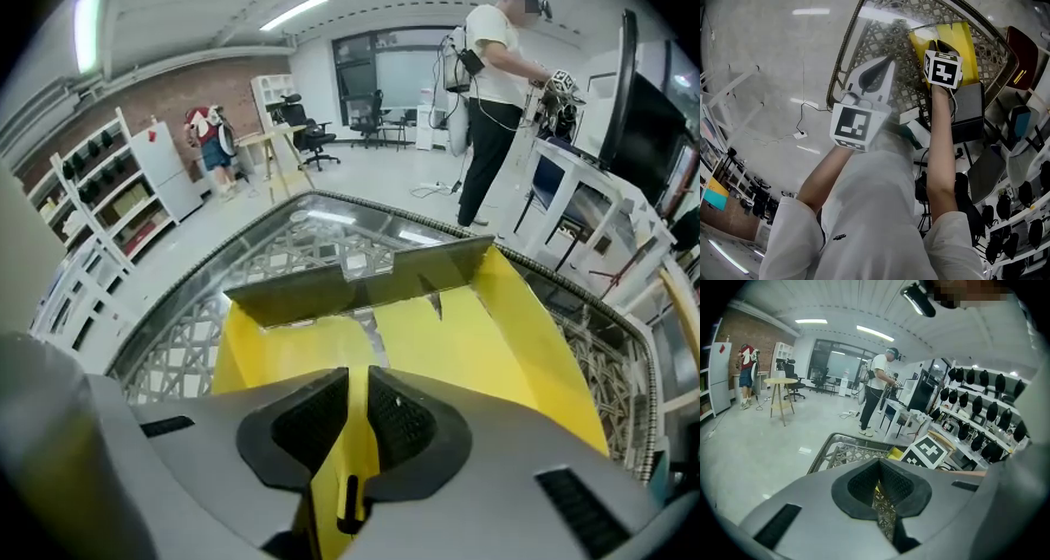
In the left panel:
farther from camera: the spot at column 212, row 275 than the spot at column 224, row 149? Return JSON.
=> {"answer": false}
If I'm looking through this camera, how far away is the spot at column 227, row 183 (centimetres)? Return JSON.
=> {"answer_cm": 221}
What's the distance from my viewpoint to the spot at column 444, row 138 (centimetres)? Return JSON.
=> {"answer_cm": 263}
Is the spot at column 191, row 270 less than 8.5 cm out from the lens? Return JSON.
=> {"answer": false}
in the picture how much farther away the spot at column 286, row 186 is than the spot at column 372, row 221
Use centimetres. Return JSON.
=> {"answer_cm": 118}
what is distance between the spot at column 191, row 270 and the spot at column 444, row 138
Use centimetres. Return JSON.
=> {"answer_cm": 417}
What's the spatial distance between the spot at column 227, row 183 and the spot at column 372, row 221 (centimetres)? Return JSON.
=> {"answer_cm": 306}
